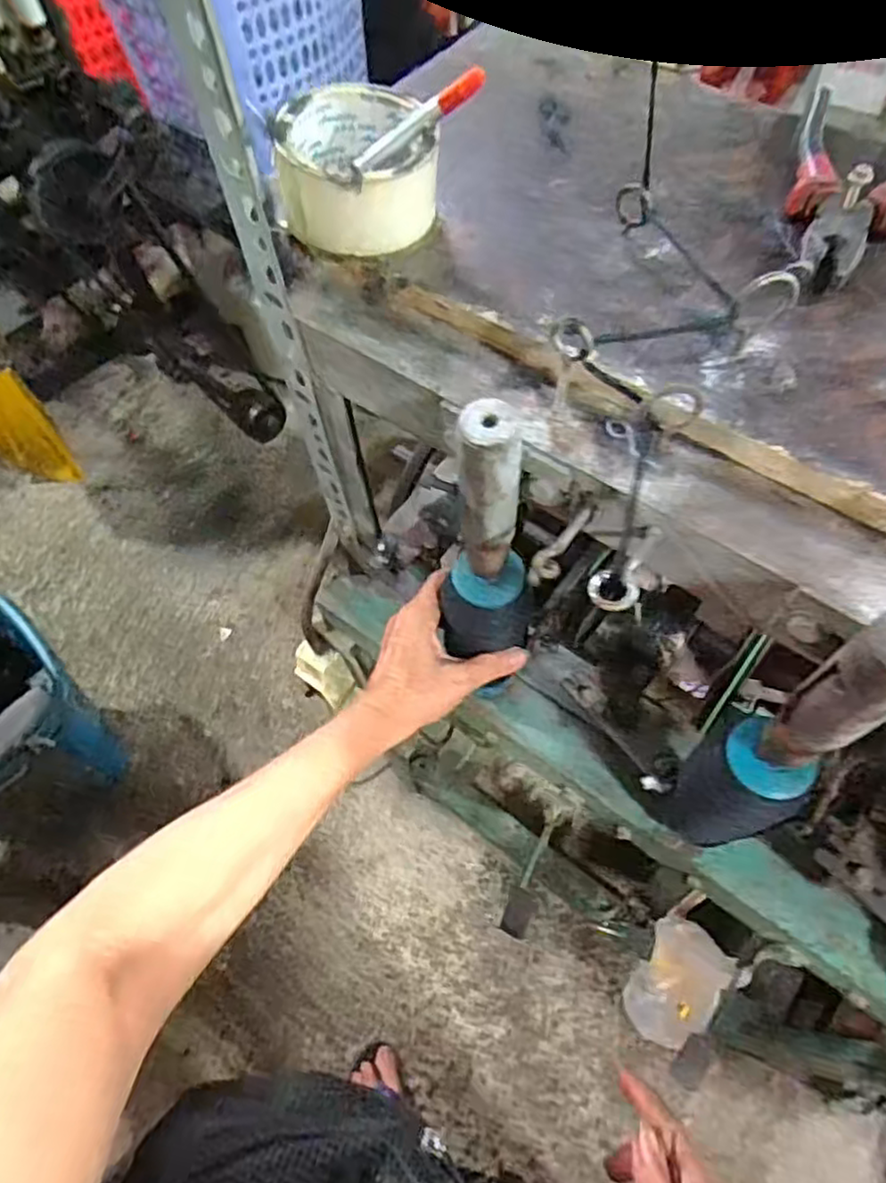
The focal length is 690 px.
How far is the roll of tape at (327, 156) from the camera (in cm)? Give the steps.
Edge pixels: (356, 83), (356, 258)
Real size ≈ 10.1 cm
Apparent size = 258 - 83 = 175 px
Depth = focal length · real size / apparent size = 690 · 10.1 / 175 = 39.8 cm
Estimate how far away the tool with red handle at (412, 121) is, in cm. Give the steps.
Edge pixels: (351, 169), (485, 72)
Real size ≈ 9.1 cm
Apparent size = √((485 - 351)² + (169 - 72)²) = 165 px
Depth = focal length · real size / apparent size = 690 · 9.1 / 165 = 38.1 cm
